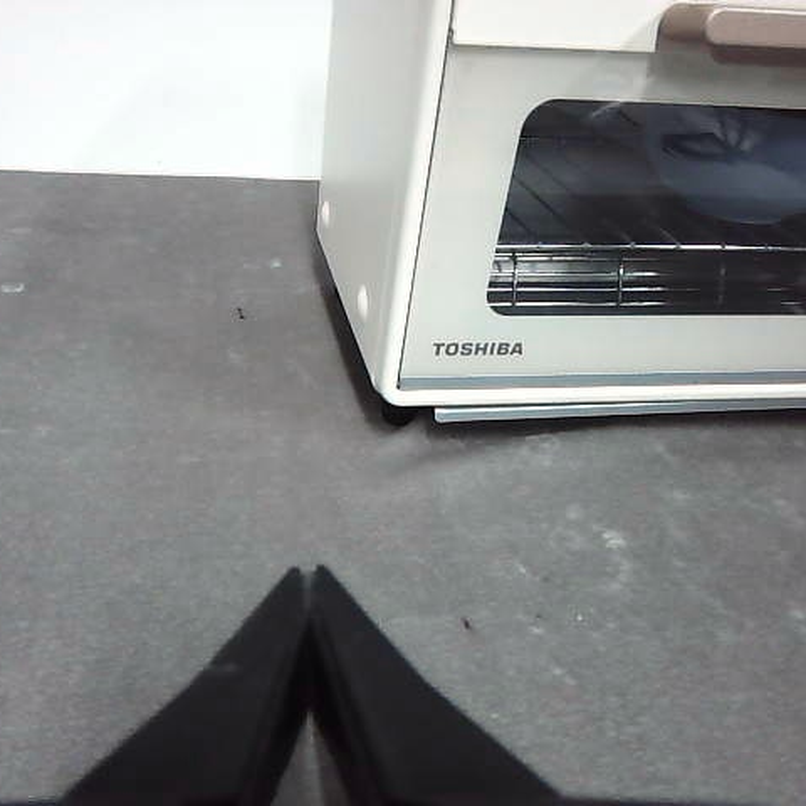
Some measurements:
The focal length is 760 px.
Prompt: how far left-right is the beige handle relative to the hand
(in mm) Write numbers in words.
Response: one hundred thirty-five millimetres right

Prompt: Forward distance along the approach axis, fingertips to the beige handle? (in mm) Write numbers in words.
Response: one hundred sixty-five millimetres

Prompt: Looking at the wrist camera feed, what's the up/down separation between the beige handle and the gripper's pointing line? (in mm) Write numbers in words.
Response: ninety-seven millimetres up

